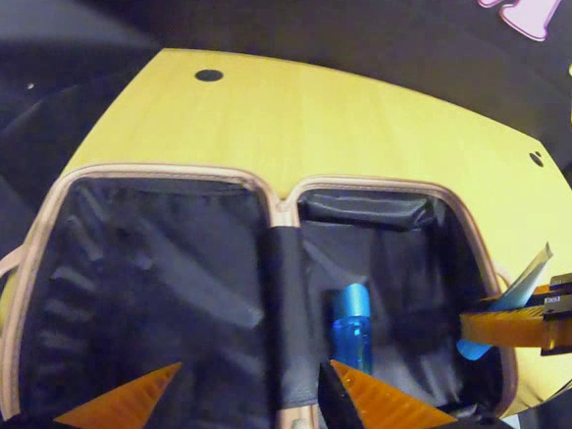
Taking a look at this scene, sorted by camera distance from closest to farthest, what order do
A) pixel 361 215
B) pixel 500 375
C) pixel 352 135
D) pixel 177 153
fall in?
pixel 500 375, pixel 361 215, pixel 177 153, pixel 352 135

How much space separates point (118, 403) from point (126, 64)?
726 millimetres

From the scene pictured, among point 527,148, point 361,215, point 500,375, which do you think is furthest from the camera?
point 527,148

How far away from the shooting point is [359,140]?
53.8cm

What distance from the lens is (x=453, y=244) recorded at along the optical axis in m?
0.348

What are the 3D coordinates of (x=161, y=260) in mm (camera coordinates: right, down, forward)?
(-112, 47, 268)

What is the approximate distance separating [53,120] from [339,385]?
0.741 m

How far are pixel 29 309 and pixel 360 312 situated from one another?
30.2 centimetres

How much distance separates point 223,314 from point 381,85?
0.679m

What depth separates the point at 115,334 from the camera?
0.746ft

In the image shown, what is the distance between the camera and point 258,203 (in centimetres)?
32.6

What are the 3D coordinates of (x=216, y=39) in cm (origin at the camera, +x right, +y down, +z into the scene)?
(-13.4, -40.6, 54.5)

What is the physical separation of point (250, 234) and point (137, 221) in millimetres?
112

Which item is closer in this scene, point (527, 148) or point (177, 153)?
point (177, 153)

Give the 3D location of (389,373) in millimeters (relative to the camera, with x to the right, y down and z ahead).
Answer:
(106, 179, 271)

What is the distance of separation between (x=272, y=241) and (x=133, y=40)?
58.7 centimetres

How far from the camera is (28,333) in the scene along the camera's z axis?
0.604ft

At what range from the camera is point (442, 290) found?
0.333 m

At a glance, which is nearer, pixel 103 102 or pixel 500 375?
pixel 500 375

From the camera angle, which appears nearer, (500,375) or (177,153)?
(500,375)

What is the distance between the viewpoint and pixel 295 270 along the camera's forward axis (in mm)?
273

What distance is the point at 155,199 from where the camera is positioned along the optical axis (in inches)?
11.88

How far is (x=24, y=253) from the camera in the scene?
22.3 cm
